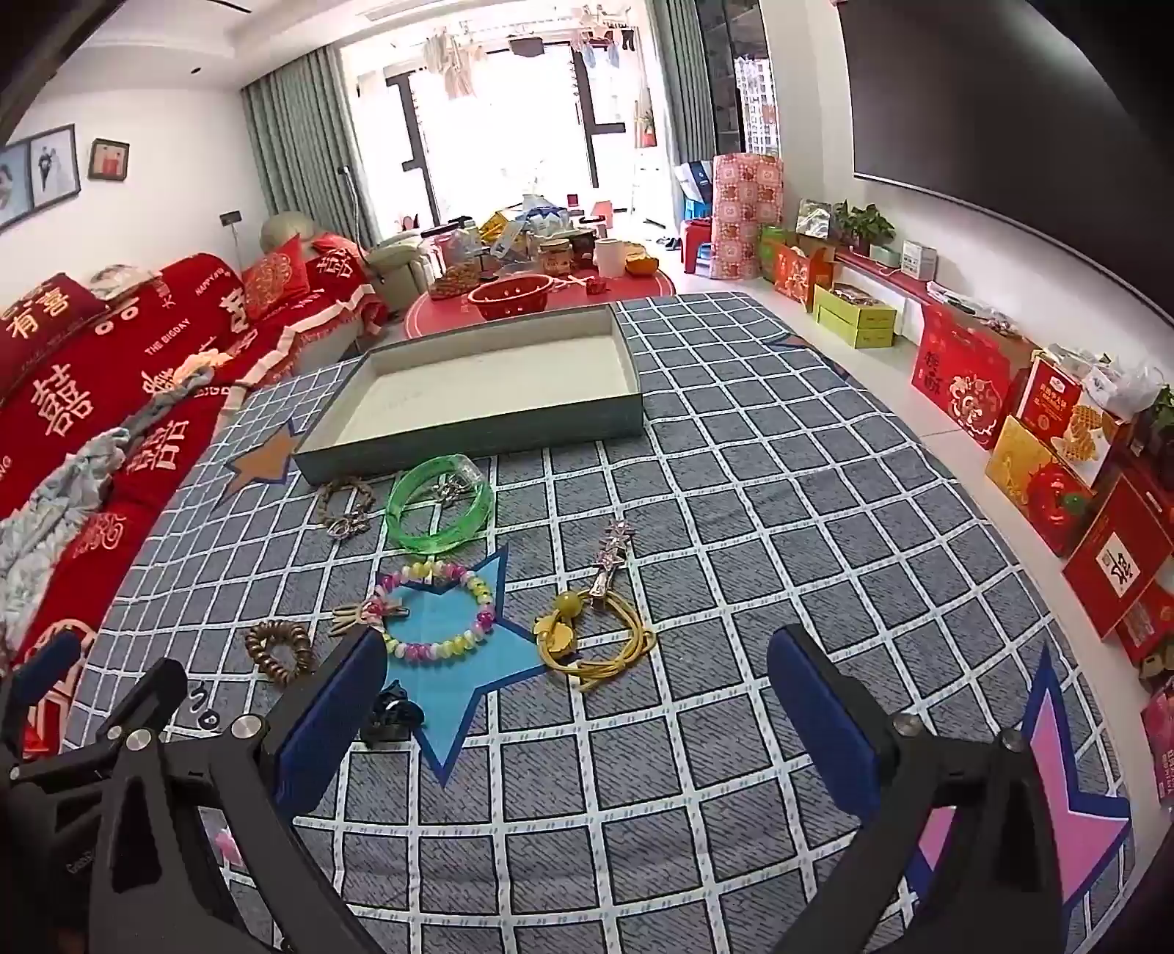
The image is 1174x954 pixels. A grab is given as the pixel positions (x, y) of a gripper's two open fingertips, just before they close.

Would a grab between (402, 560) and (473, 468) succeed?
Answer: Yes

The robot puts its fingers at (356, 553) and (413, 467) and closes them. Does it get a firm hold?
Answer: No

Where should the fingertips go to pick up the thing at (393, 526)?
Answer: [[379, 539], [498, 483]]

